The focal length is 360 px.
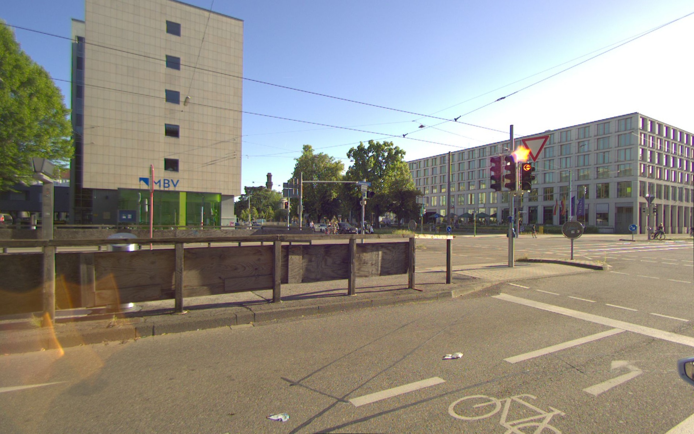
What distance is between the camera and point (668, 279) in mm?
9346

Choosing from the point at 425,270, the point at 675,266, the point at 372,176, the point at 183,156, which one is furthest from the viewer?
the point at 372,176

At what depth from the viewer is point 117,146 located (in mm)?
33461

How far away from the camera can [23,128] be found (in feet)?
75.1

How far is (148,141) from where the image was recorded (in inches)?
1366

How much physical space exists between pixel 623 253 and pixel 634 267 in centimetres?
582

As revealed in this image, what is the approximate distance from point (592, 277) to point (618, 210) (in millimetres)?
78811

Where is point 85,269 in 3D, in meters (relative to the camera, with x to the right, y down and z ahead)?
(-3.35, 0.61, 4.52)

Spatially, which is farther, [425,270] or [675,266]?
[675,266]

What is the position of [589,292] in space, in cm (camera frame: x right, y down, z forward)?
(513, 149, 762)

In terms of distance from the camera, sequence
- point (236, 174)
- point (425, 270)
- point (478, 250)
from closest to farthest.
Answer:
1. point (425, 270)
2. point (478, 250)
3. point (236, 174)

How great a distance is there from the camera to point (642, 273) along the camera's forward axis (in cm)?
1030

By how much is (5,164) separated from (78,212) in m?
23.2

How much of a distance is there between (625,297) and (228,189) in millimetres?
36842

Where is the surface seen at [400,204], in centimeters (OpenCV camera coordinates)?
(865, -252, 6066)

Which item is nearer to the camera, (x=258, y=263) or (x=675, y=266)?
(x=258, y=263)

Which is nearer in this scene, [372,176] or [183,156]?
[183,156]

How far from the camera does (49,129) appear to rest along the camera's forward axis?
25.9 m

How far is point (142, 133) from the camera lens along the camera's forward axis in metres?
34.5

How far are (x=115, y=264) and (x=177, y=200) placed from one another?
29889mm

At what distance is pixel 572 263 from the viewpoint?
1188 centimetres

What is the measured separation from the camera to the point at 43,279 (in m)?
4.25

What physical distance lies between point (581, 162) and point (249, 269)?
297 ft
